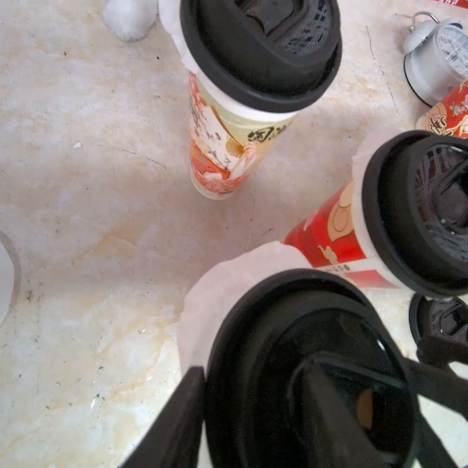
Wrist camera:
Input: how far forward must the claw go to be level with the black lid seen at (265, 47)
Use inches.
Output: 2.9
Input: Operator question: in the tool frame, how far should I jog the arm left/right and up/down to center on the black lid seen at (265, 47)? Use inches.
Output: 0.2 to the right; 4.1 up
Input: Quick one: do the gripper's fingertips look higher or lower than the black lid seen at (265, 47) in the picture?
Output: Lower.
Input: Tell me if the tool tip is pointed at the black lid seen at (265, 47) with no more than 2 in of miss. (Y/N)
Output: N.
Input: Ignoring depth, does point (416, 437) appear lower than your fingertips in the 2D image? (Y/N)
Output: Y.
